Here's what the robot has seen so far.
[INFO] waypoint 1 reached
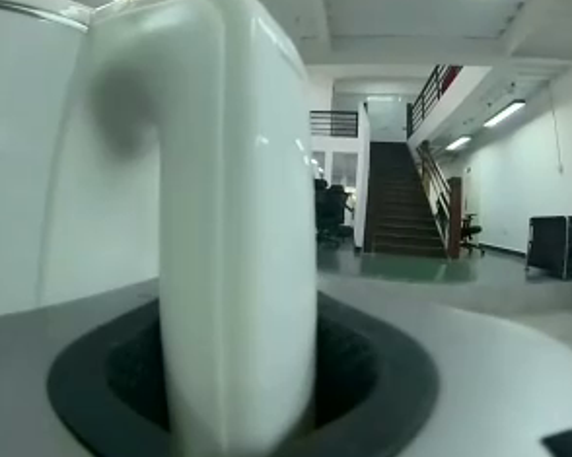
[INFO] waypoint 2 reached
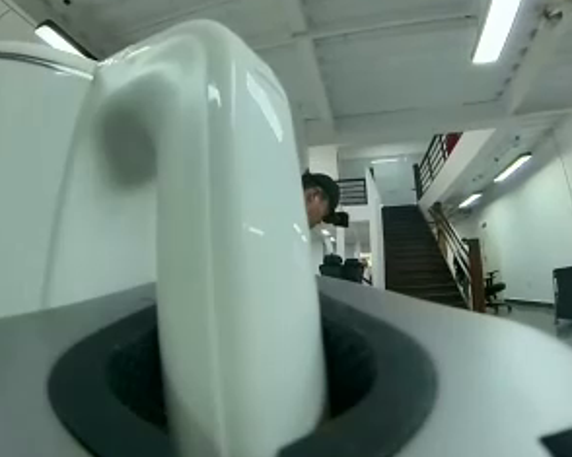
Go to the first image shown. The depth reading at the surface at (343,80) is 5.28 m.
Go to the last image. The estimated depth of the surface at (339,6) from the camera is 1.53 m.
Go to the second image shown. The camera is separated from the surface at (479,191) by 4.68 m.
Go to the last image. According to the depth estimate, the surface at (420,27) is 1.69 m from the camera.
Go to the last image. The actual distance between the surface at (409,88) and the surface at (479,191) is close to 3.18 m.
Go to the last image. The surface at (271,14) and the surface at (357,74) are 1.00 m apart.
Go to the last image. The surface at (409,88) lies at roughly 2.44 m from the camera.
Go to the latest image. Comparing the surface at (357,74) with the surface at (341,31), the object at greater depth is the surface at (357,74).
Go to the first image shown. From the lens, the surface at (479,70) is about 2.79 m away.
